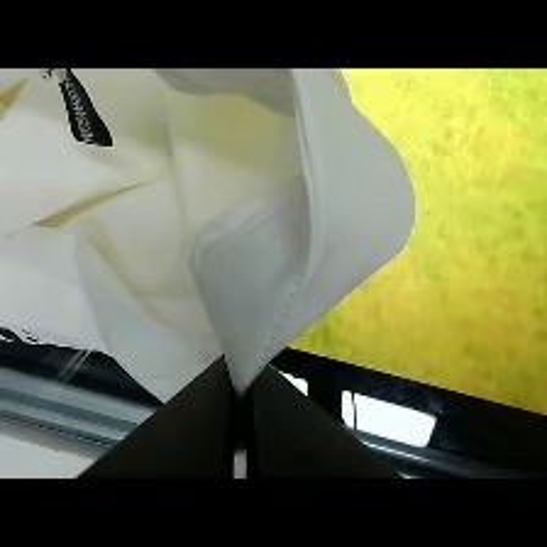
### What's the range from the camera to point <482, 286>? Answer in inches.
11.9 in or so.

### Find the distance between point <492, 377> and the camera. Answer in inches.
Roughly 12.6 in from the viewpoint.

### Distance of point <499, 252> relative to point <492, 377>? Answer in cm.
Roughly 7.4 cm in a straight line.

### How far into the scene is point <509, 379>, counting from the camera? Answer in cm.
About 31.8 cm from the camera.

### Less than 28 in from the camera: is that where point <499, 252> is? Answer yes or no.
Yes

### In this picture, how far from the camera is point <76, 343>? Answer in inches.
About 13.5 in from the camera.

